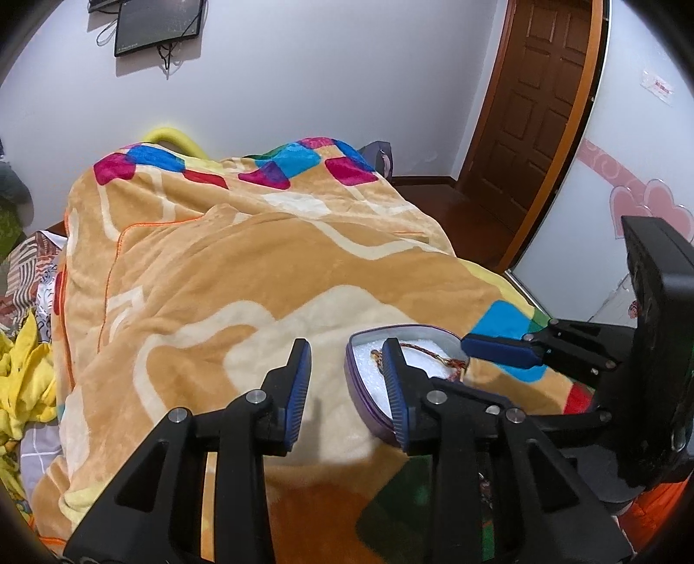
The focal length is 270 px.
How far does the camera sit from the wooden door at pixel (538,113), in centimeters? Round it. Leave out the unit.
114
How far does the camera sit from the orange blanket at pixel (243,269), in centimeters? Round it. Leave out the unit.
24
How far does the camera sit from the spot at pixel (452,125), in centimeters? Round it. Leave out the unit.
165
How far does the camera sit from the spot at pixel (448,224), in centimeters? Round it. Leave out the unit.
161
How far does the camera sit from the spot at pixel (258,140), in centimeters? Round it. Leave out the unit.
118
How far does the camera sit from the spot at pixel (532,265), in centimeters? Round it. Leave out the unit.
104
